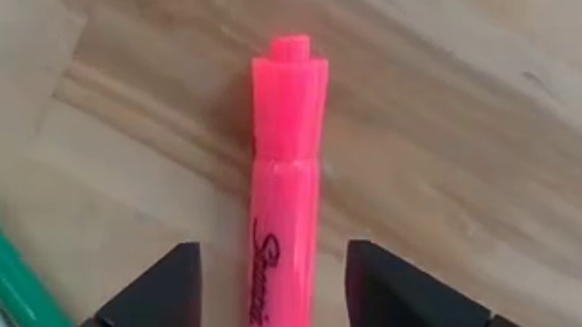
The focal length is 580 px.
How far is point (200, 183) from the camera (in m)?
0.16
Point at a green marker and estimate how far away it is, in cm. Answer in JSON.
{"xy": [8, 281], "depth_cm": 15.0}
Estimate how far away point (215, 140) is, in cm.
15.3
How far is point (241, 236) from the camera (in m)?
0.16
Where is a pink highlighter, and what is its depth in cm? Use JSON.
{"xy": [279, 288], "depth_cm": 14.9}
